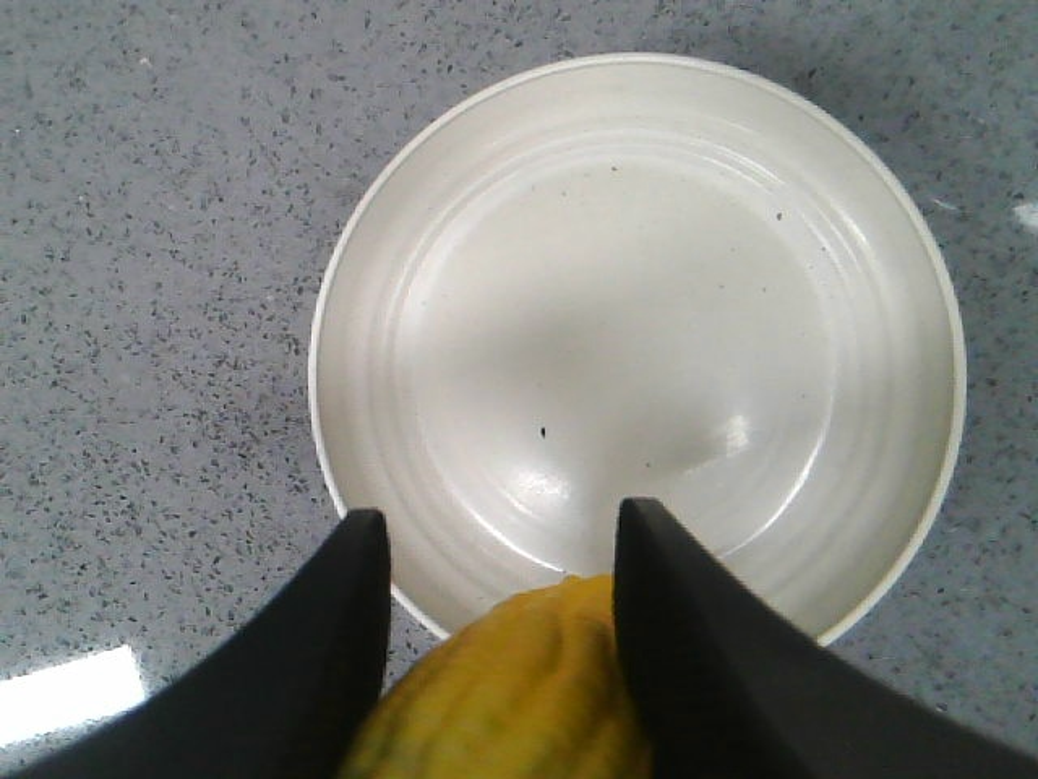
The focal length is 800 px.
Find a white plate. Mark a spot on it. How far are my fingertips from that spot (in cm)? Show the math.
Where the fingertips would meet: at (506, 553), depth ≈ 12.0 cm
White plate: at (636, 276), depth ≈ 26.4 cm
Ahead = object depth - fingertip depth = 26.4 - 12.0 = 14.4 cm
Right of the fingertips ≈ 4.3 cm
Down from the fingertips ≈ -5.5 cm
Distance = √(ahead² + right² + down²) = √(14.4² + 4.3² + (-5.5)²) = 16.0 cm
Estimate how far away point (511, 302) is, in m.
0.270
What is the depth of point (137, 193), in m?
0.304
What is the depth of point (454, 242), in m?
0.270
